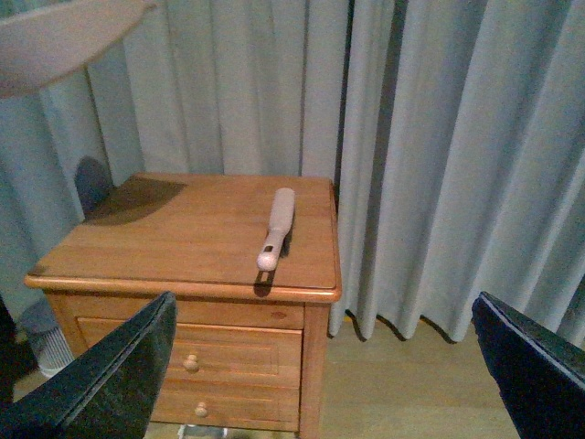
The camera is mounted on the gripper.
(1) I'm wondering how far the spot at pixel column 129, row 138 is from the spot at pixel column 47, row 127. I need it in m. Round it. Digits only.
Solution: 0.18
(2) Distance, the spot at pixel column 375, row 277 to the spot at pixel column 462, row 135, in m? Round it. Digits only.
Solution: 0.41
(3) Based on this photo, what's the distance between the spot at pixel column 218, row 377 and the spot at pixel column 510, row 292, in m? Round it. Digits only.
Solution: 0.83
